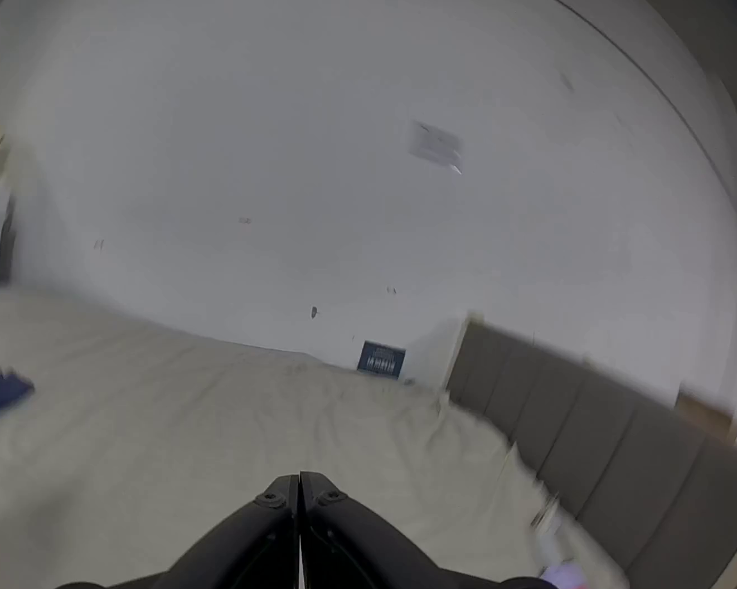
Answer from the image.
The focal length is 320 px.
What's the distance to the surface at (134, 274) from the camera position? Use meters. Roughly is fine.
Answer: 1.1
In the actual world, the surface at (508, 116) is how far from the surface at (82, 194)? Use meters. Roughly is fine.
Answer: 2.0
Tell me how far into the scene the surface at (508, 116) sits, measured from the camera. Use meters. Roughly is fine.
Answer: 1.3
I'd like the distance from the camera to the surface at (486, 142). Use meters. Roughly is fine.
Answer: 1.3
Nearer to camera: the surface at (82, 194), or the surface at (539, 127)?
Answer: surface at (82, 194)
